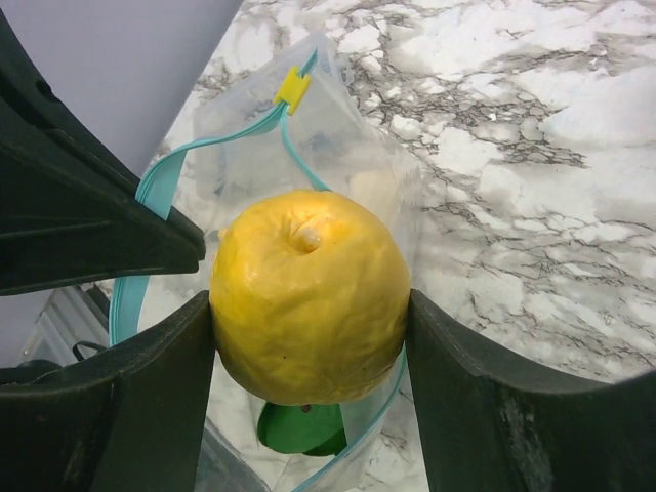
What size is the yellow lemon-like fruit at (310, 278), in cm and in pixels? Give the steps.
True size ~ 6.7 cm
Opposite edges: (310, 191), (310, 403)
Size in the image = 403 - 191 = 212 px
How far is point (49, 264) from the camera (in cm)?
15.2
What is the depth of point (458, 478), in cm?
8.5
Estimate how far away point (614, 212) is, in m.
0.292
